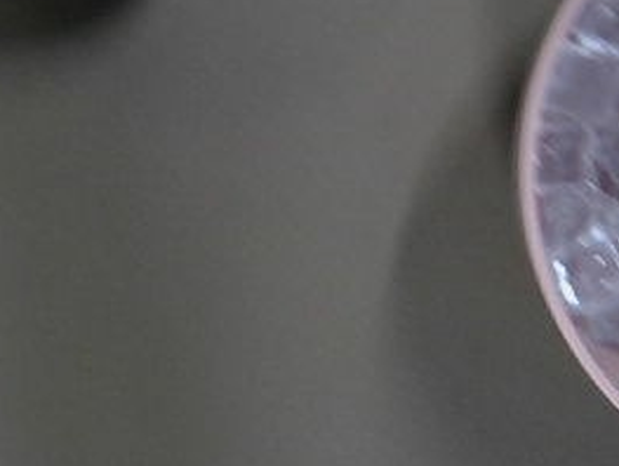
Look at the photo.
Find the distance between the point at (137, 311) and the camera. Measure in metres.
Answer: 0.40
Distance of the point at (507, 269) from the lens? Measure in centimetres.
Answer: 41
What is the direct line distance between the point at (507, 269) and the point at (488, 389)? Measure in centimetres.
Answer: 4
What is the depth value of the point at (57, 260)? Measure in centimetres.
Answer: 40
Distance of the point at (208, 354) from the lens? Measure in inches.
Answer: 16
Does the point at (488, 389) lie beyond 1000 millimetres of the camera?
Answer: no
